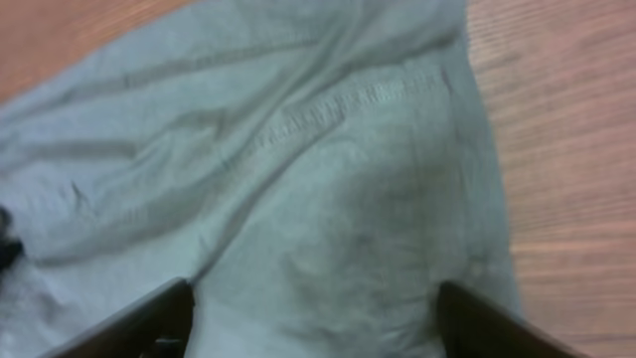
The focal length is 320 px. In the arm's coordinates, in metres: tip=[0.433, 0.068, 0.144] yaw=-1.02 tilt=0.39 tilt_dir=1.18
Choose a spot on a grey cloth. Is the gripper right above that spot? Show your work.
Grey cloth: at (254, 153)
Going straight down, the gripper lands at: (363, 202)
Gap right in the picture ≈ -0.087 m
Gap up in the picture ≈ 0.036 m
Picture right, in the arm's axes = (cos(yaw), sin(yaw)) = (cos(-1.02), sin(-1.02)) = (0.523, -0.852)
Picture up, in the arm's axes = (-sin(yaw), cos(yaw)) = (0.852, 0.523)
Move = gap right · picture right + gap up · picture up = -0.087 · (0.523, -0.852) + 0.036 · (0.852, 0.523) = (-0.015, 0.093) m
Goal = tip + move = (0.433, 0.068) + (-0.015, 0.093) = (0.418, 0.161) m
Length of the move = √((-0.015)² + 0.093²) = 0.094 m
Lined up (within 0.02 m)? 0.094 ≥ 0.02, so no
